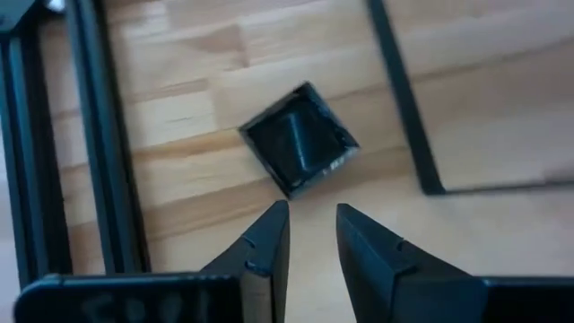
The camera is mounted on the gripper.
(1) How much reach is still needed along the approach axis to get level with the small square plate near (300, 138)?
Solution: 11.0 cm
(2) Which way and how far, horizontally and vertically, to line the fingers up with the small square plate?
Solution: left by 0.2 cm, then up by 0.0 cm
